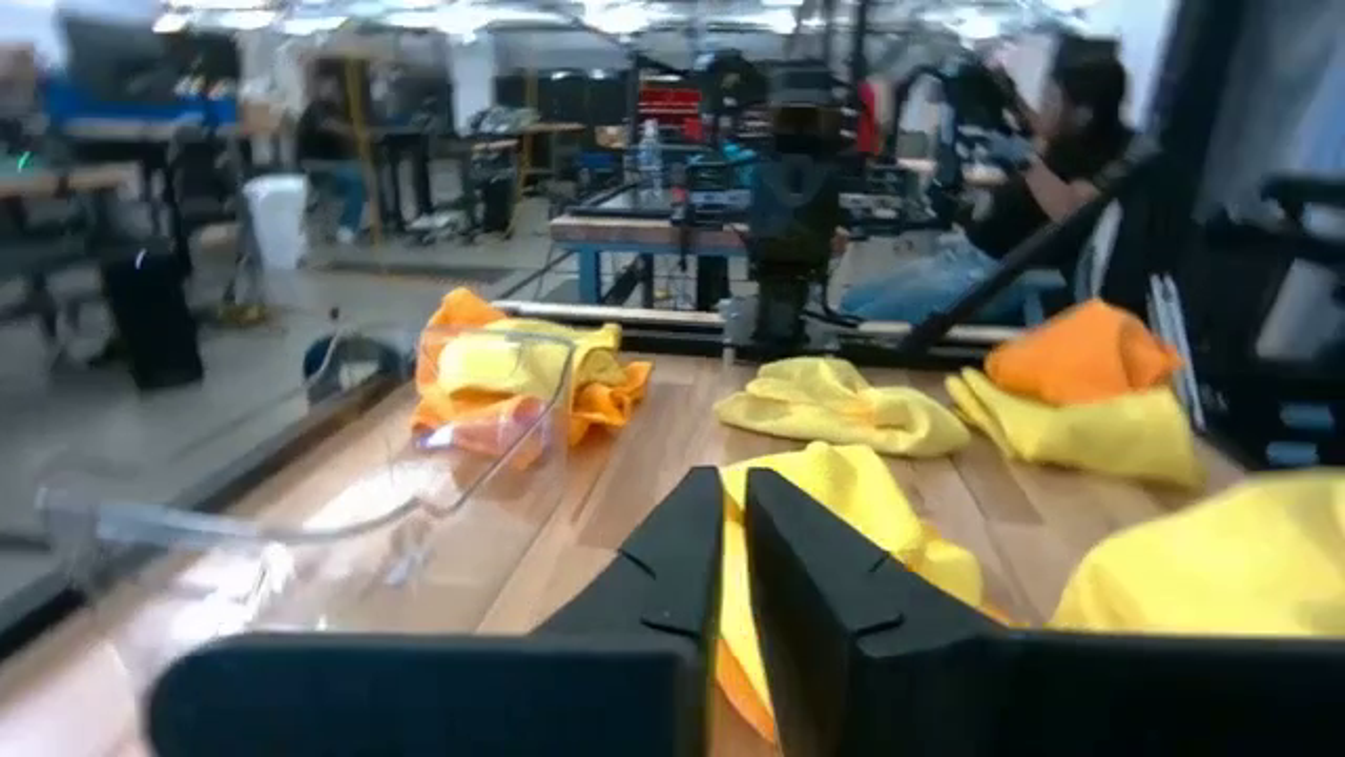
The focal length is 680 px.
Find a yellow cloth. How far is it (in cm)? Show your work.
Pixel: (810, 400)
Edge pixels: (746, 388), (960, 421)
Size in the image = sqrt((960 - 746)^2 + (421 - 388)^2) = 217 px
Physical size: about 17.8 cm
Distance = focal length * physical size / size in the image = 680 * 17.8 / 217 = 55.8 cm
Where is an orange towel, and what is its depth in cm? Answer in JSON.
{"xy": [1089, 358], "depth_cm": 54.6}
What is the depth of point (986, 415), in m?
0.585
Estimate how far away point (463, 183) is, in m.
5.113
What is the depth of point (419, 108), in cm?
488.8
